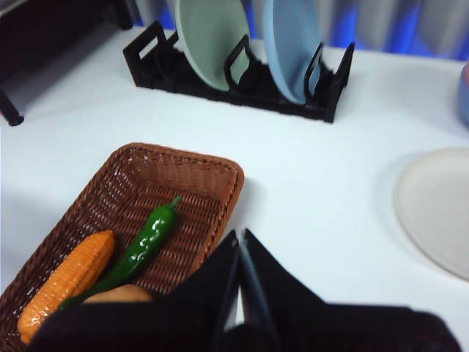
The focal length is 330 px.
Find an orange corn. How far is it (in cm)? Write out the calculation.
Position in the image: (78, 271)
Edges: (53, 273), (76, 294)
Span in the image = sqrt((76 - 53)**2 + (294 - 273)**2) = 31 px
True span ~ 3.5 cm
Distance from the camera = focal length * true span / span in the image = 330 * 3.5 / 31 = 37.3 cm
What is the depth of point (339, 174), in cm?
49.1
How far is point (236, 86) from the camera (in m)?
0.59
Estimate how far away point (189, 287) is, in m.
0.09
